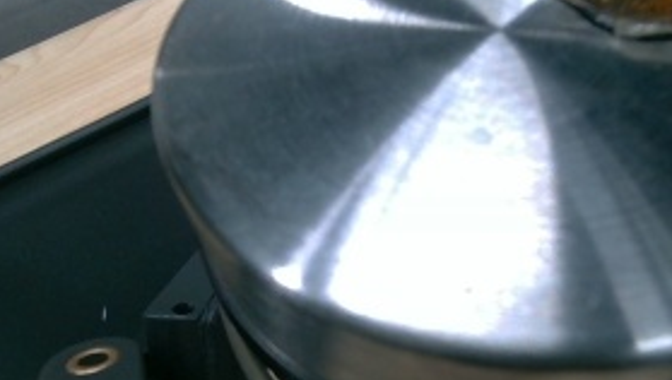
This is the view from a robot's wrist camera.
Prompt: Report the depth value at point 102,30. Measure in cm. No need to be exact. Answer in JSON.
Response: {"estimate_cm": 34}

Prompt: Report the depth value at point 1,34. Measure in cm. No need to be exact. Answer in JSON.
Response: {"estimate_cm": 162}

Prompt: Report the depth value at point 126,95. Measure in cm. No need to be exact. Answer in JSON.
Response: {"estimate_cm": 29}

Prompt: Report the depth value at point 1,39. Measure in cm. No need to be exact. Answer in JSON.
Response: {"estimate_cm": 160}

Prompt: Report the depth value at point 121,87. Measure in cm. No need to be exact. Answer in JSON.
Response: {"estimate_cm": 29}

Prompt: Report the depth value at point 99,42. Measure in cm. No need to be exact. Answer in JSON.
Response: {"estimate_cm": 33}

